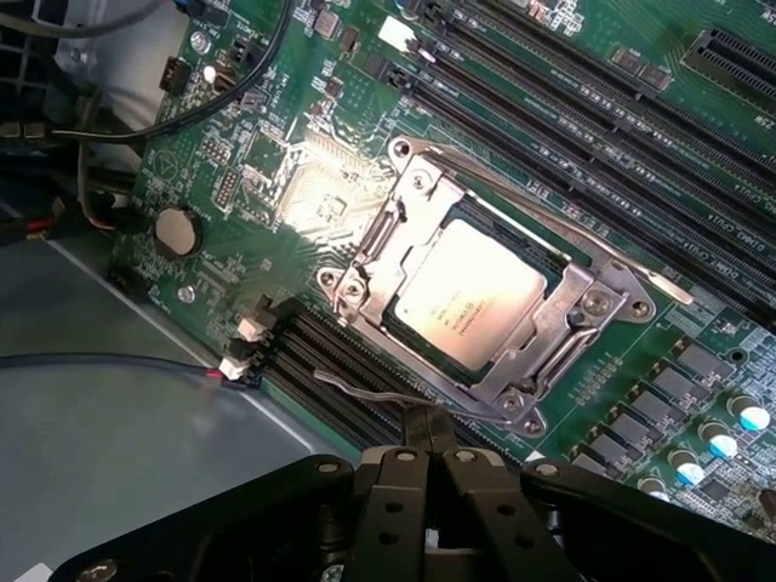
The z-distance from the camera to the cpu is six inches.
